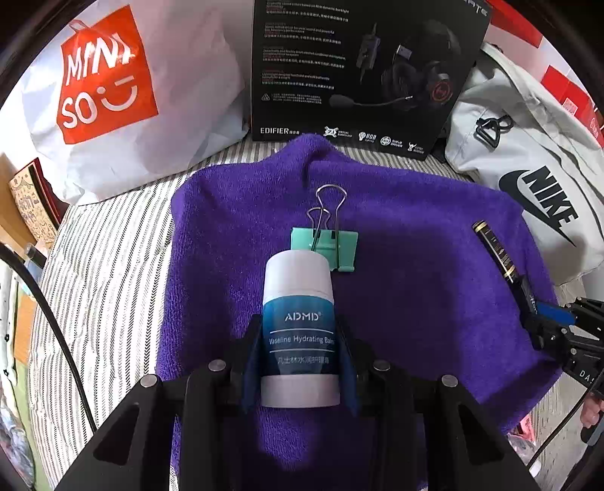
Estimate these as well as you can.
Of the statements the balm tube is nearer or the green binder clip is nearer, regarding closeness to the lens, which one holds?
the balm tube is nearer
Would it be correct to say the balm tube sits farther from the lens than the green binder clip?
no
